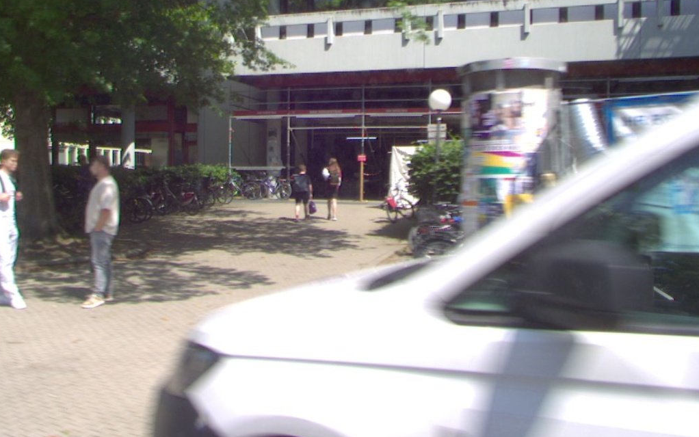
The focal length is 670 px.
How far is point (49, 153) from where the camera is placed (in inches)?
458

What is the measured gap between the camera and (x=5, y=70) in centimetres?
1084

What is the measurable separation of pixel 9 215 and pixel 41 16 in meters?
3.01

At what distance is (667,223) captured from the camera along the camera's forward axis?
1471 millimetres

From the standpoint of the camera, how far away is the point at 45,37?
39.4ft

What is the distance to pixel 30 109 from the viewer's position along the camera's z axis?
11.4 m

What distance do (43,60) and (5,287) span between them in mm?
4519

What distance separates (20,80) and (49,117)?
1176 mm

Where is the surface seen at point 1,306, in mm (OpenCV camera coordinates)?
(-3942, 948, 7371)

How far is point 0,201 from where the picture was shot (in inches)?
296

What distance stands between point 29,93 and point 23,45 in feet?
4.13

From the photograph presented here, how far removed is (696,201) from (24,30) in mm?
11557

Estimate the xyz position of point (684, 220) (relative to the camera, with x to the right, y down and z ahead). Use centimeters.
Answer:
(72, 0, 151)

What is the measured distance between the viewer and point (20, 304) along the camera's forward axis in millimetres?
7385

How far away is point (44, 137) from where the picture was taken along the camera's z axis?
37.9 feet

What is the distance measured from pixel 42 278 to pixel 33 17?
12.7 feet

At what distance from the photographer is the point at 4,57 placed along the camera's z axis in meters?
9.96

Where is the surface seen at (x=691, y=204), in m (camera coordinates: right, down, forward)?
(0.73, -0.03, 1.50)
